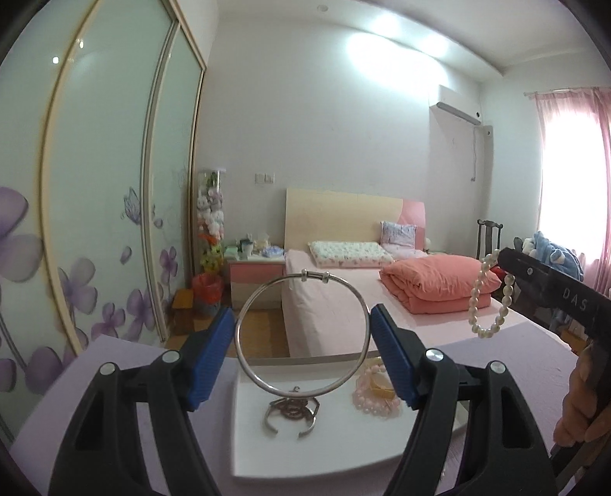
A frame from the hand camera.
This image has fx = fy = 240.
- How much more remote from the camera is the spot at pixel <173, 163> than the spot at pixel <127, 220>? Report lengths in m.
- 0.52 metres.
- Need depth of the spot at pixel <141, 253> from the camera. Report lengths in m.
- 1.17 metres.
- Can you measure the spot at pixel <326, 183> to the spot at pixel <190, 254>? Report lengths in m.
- 1.44 metres.
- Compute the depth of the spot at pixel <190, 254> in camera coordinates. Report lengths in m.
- 2.06 metres.
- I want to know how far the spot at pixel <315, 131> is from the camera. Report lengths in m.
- 2.06 metres.
